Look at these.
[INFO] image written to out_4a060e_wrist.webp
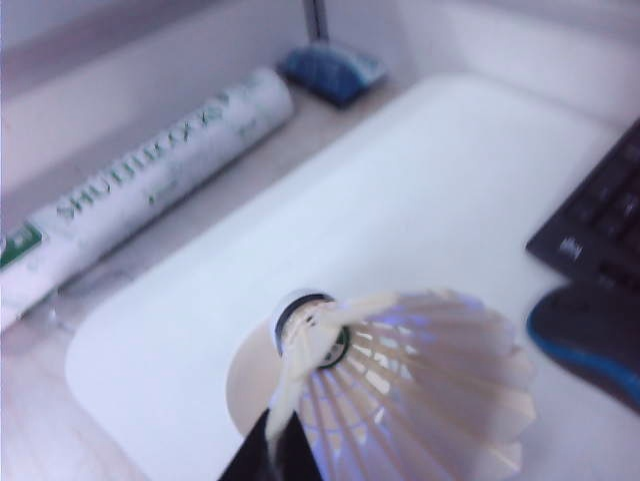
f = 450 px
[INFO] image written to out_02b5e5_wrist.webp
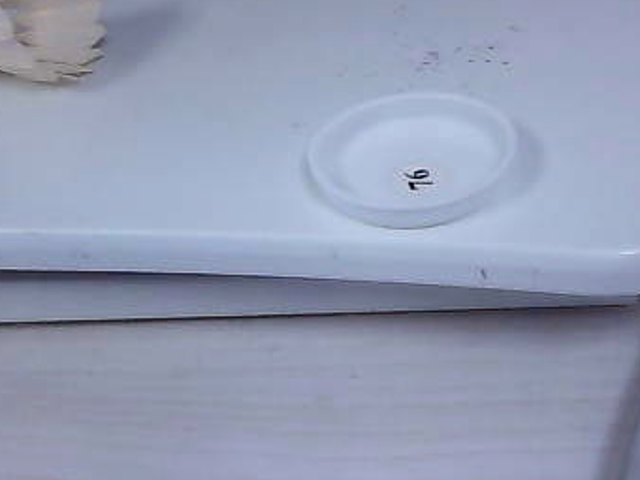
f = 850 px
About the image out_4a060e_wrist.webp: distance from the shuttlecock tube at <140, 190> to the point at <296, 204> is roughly 16 centimeters
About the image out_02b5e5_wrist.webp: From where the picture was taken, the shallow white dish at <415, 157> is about 29 centimeters away.
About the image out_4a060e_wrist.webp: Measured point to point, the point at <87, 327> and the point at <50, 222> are 13 centimeters apart.
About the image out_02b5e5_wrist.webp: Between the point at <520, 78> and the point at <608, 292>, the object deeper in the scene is the point at <520, 78>.
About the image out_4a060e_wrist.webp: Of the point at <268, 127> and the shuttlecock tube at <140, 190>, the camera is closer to the shuttlecock tube at <140, 190>.
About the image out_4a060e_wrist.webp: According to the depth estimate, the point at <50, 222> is 41 centimeters from the camera.
